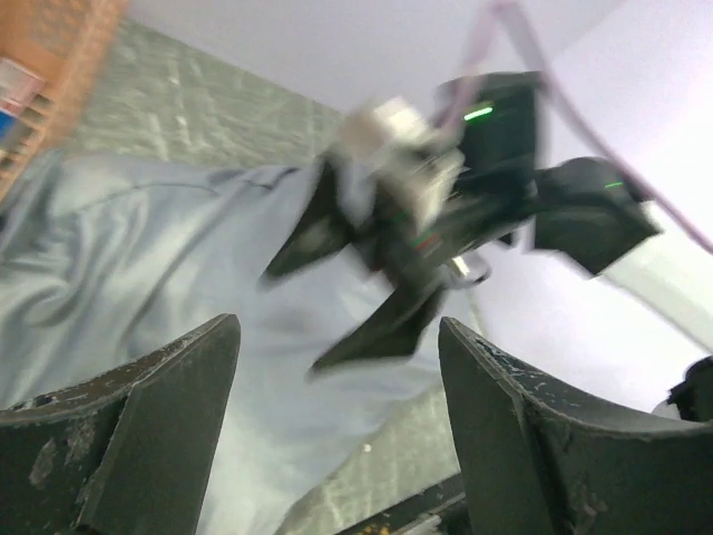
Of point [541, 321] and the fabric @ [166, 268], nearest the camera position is the fabric @ [166, 268].
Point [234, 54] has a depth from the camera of 70.9 cm.
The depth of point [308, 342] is 44.6 cm.
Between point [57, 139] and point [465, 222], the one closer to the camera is point [465, 222].
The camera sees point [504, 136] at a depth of 30.9 cm.
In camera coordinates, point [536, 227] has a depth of 31.1 cm.
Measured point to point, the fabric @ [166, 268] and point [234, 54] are 49.6 cm apart.
